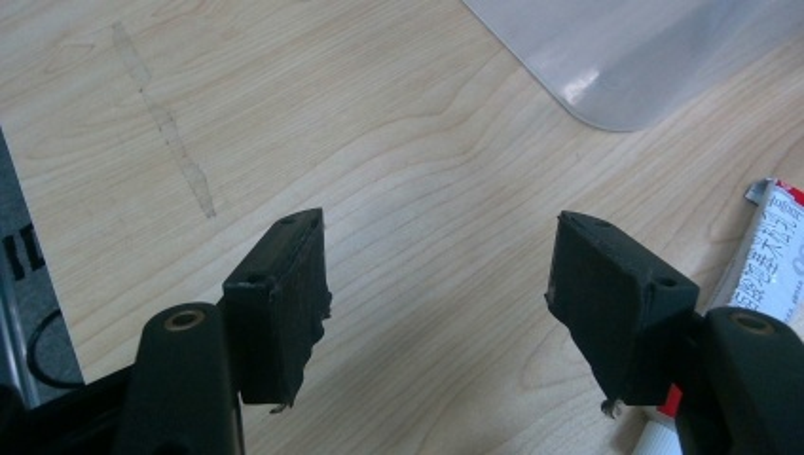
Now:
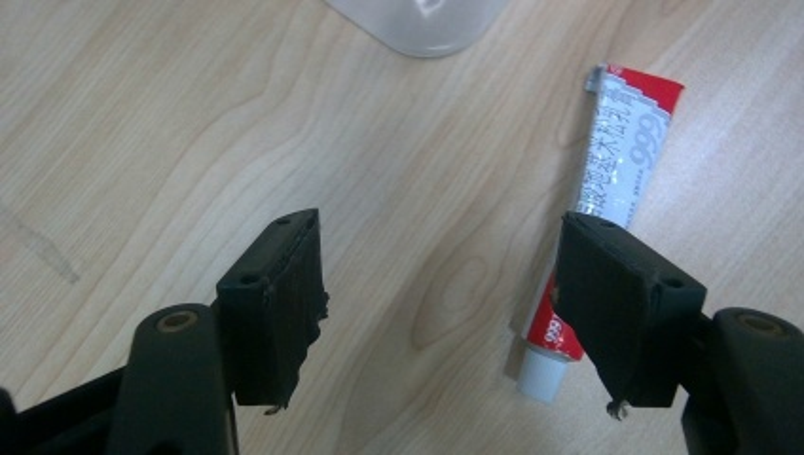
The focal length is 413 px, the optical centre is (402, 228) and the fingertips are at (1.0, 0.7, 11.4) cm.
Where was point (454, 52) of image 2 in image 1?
[624, 131]
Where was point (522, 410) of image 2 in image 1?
out of view
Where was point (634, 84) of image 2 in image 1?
[801, 203]
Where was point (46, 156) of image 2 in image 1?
[232, 107]
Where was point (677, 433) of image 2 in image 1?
out of view
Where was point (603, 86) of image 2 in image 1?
[772, 195]
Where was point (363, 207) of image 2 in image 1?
[507, 235]
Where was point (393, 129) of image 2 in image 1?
[552, 178]
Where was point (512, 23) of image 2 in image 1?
[684, 123]
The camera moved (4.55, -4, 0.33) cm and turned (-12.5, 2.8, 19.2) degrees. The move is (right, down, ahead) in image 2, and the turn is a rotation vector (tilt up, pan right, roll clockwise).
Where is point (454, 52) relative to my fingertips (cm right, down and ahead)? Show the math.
Match in image 1: (624, 131)
Lens distortion: small
With the camera's turn undone = (624, 131) rotated by (12.5, -2.8, -19.2) degrees = (557, -38)
Parallax in x = 557 - 454 = 103 px
Pixels from centre = 557 - 402 = 155 px
Depth = (focal length · move right - pixels from centre · move ahead) / parallax = (413 · 4.55 - 155 · 0.33) / 103 = (1879.15 - 51.15) / 103 = 1828 / 103 = 17.7 cm
Right of the camera = (x - centre x) · depth / focal length = (454 - 402) · 17.7 / 413 = 2.2 cm
Down from the camera = (y - centre y) · depth / focal length = (52 - 228) · 17.7 / 413 = -7.5 cm
From the fingertips = (right, down, depth) - fingertips = (2.2, -7.5, 17.7) - (1.0, 0.7, 11.4) = (1.2, -8.2, 6.3) cm
Would closing now pinch that exact spot? no
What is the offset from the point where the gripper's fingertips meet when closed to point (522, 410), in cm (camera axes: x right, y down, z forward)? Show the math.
Match in image 1: out of view, so can't triangulate
Estimated depth ≈ 16.0 cm
Right of the camera = (x - centre x) · depth / focal length = (522 - 402) · 16.0 / 413 = 4.6 cm
Down from the camera = (y - centre y) · depth / focal length = (410 - 228) · 16.0 / 413 = 7.1 cm
From the fingertips = (right, down, depth) - fingertips = (4.6, 7.1, 16.0) - (1.0, 0.7, 11.4) = (3.6, 6.4, 4.6) cm
Would closing now pinch that exact spot? no
